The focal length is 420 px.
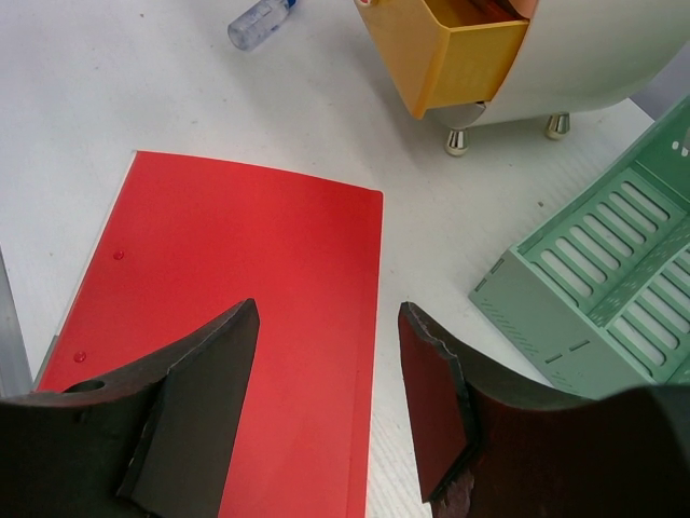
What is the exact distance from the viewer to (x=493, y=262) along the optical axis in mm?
399

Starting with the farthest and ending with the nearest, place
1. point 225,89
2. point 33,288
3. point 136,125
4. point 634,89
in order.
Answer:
point 225,89 → point 136,125 → point 634,89 → point 33,288

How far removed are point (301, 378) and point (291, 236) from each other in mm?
128

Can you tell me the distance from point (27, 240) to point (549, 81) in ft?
1.55

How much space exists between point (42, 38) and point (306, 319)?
47.1 centimetres

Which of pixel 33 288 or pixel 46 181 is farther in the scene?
pixel 46 181

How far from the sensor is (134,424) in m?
0.06

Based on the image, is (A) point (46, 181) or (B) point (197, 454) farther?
(A) point (46, 181)

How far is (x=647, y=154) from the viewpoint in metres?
0.44

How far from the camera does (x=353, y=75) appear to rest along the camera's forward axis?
0.50 metres

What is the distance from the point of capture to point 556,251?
1.331 ft

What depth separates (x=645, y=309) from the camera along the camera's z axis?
383 mm

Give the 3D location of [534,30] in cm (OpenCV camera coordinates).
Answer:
(13.4, -16.6, 29.6)

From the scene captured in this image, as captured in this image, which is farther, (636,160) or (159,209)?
(636,160)

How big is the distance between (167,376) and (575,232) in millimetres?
432

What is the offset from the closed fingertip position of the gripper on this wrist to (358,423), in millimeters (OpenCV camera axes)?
(16, 103, 171)

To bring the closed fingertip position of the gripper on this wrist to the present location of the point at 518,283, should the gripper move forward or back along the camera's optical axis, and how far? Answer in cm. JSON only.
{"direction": "forward", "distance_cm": 16.6}

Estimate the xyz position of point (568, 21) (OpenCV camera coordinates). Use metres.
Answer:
(0.158, -0.173, 0.295)

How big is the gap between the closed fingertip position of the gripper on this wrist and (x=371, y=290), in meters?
0.23

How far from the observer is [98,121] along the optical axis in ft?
1.44

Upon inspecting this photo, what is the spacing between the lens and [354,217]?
1.336ft

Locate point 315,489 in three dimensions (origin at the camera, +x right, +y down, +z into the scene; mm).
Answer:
(-21, 157, 295)

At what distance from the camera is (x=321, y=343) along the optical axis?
1.132 ft

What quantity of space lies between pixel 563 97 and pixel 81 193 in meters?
0.46

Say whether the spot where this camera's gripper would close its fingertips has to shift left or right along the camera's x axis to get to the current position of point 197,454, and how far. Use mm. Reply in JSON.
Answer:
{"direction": "left", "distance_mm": 26}

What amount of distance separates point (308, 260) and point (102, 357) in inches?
7.04

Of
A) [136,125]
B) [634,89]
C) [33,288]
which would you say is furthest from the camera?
[136,125]
